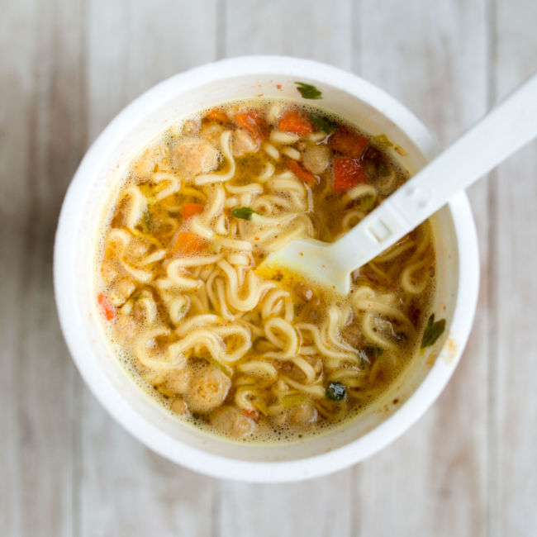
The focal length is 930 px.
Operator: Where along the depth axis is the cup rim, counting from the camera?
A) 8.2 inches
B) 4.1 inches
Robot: A) 8.2 inches
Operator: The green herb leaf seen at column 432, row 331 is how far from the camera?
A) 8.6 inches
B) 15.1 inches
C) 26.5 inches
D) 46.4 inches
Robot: A) 8.6 inches
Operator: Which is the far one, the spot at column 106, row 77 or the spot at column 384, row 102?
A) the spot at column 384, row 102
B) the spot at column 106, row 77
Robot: B) the spot at column 106, row 77
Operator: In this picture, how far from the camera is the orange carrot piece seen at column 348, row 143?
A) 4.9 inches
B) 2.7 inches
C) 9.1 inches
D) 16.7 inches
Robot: C) 9.1 inches
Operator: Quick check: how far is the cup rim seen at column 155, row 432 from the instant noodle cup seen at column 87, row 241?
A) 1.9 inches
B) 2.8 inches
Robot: A) 1.9 inches
